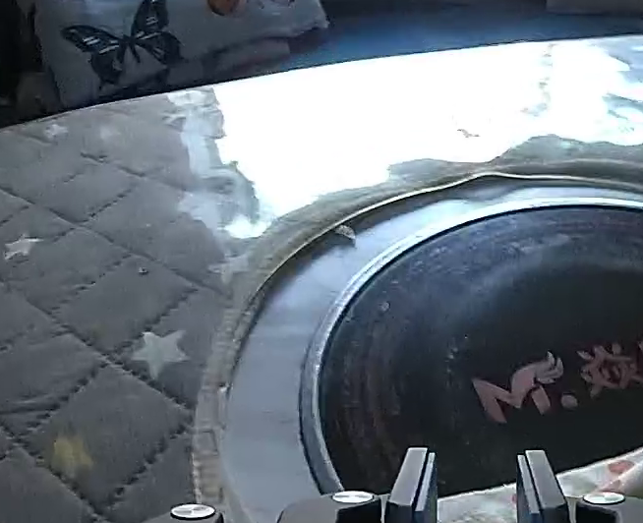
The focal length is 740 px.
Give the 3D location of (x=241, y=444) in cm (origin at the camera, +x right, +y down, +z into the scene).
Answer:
(-3.0, 6.5, 25.9)

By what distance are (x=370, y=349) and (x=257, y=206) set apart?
127 millimetres

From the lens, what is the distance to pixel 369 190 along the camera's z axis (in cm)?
38.5

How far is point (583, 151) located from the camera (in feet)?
1.300

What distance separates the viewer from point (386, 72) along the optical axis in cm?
52.1

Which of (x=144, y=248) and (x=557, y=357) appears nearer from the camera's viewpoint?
(x=557, y=357)

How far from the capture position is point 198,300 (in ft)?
1.075

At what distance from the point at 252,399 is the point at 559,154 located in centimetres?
23.1

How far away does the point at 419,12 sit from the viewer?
1707 mm

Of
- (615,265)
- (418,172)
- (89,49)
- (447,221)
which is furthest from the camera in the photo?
(89,49)

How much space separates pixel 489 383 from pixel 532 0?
171.9cm

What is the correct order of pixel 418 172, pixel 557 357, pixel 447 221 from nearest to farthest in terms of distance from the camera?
pixel 557 357 → pixel 447 221 → pixel 418 172

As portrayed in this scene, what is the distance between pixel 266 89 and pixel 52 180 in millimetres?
167

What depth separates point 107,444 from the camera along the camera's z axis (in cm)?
26.3

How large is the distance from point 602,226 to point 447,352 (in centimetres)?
11.7

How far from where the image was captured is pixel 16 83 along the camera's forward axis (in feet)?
4.976

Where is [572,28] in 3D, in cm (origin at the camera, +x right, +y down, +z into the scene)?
(57.2, -55.9, 158.9)

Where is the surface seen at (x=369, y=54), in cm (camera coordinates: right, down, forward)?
(9.0, -43.7, 150.5)

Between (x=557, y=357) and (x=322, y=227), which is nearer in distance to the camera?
(x=557, y=357)

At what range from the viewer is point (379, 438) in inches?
9.96

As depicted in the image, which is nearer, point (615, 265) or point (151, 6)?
point (615, 265)

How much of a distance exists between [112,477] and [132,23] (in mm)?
1353

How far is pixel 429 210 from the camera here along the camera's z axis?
14.42 inches
